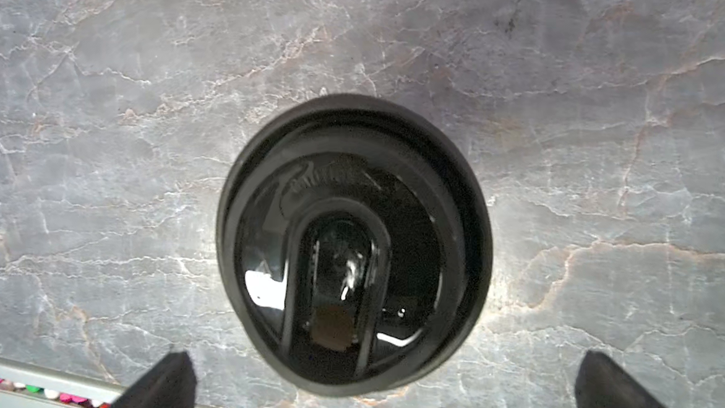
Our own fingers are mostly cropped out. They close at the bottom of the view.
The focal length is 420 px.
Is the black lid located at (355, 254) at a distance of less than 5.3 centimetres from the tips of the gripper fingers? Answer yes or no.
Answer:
Yes.
